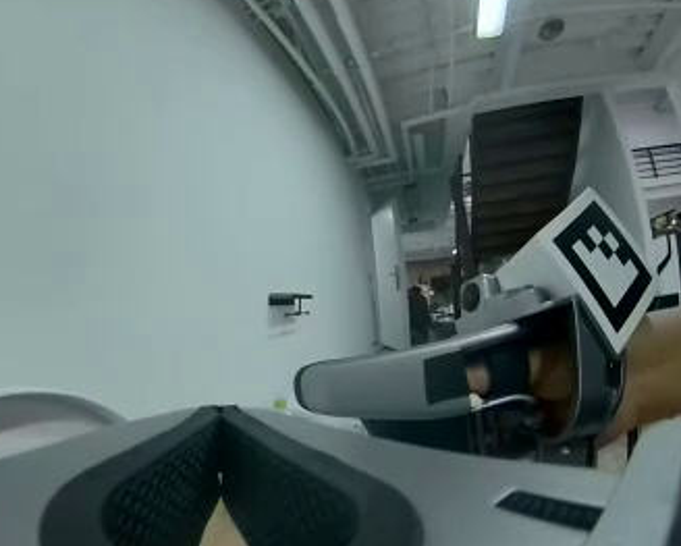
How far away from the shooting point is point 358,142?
10.464 feet

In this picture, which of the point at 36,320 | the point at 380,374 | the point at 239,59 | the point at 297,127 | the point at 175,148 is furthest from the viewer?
the point at 297,127

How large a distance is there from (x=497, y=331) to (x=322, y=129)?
2.667m

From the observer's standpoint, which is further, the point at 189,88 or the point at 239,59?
the point at 239,59

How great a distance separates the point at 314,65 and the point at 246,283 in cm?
168.9

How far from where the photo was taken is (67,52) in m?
0.408

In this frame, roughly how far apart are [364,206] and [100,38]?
3.721 meters

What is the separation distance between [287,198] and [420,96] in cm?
214.6

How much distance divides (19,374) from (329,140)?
2.766m

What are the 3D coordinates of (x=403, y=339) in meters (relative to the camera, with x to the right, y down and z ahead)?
(0.799, 0.815, 4.100)

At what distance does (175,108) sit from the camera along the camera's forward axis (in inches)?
30.44

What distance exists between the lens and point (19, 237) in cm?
33.4

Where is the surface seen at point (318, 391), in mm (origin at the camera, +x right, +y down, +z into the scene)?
(-8, 56, 148)

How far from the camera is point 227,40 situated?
1.134 meters

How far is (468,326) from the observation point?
211 mm

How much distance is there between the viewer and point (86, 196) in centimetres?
47.3

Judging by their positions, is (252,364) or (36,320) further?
(252,364)

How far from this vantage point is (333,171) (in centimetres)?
266.1

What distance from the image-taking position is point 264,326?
3.959ft

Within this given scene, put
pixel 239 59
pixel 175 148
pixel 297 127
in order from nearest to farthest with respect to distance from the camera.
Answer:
pixel 175 148 < pixel 239 59 < pixel 297 127

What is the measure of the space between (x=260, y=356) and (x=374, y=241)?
3317 mm

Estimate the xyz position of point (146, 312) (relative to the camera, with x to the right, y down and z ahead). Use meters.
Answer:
(-0.432, 0.099, 0.620)

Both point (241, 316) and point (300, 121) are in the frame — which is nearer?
point (241, 316)
